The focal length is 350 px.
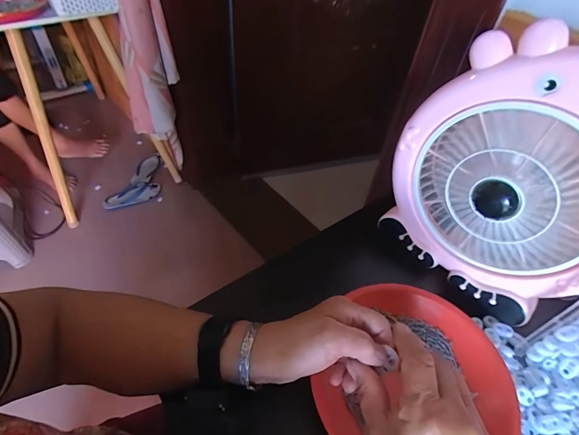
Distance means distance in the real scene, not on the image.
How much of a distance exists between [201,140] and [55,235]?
2.243ft

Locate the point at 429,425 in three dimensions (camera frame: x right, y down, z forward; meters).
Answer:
(0.086, 0.128, 0.212)

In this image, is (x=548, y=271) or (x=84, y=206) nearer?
(x=548, y=271)

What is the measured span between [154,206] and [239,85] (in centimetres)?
63.4

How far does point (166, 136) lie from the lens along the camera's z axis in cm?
129.2

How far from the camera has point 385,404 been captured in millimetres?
251

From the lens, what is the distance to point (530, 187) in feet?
1.164

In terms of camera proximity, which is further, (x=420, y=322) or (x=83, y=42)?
(x=83, y=42)

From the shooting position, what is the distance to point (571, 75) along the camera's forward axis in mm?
280

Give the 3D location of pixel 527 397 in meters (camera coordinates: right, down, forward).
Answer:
(0.238, 0.180, 0.345)

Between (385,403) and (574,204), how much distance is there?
0.247m

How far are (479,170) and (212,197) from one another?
4.710 feet

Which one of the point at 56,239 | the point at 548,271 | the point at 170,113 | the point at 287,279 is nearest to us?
the point at 548,271

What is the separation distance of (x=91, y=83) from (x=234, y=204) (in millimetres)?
1111

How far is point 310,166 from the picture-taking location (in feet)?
5.573

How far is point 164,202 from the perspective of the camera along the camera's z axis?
5.017 feet

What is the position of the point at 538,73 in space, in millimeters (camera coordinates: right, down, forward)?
(211, -122, 292)

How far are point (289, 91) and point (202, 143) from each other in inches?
17.11

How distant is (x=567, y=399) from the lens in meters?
0.337

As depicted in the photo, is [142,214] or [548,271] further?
[142,214]

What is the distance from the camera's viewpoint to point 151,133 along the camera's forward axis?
4.229 ft

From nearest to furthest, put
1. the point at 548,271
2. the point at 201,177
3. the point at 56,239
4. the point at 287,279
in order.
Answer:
1. the point at 548,271
2. the point at 287,279
3. the point at 56,239
4. the point at 201,177

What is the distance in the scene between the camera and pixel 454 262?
0.420m
